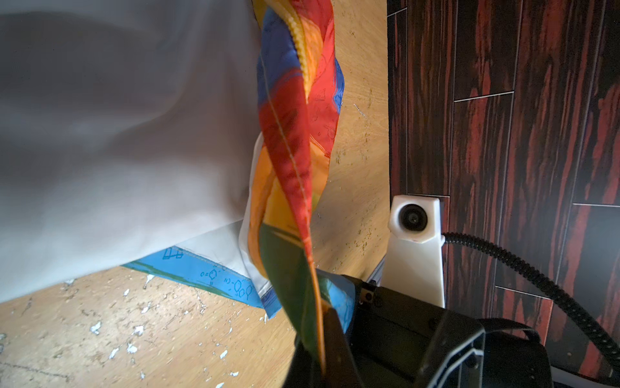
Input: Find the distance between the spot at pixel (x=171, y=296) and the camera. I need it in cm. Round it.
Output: 18 cm, roughly.
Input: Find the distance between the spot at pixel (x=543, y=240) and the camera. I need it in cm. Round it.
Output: 50 cm, roughly.
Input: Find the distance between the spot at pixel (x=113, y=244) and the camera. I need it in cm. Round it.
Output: 14 cm, roughly.
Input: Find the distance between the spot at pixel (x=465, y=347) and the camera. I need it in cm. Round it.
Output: 12 cm, roughly.
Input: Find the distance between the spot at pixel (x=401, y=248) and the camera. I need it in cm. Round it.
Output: 18 cm, roughly.
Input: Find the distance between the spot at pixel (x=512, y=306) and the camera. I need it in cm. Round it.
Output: 57 cm, roughly.
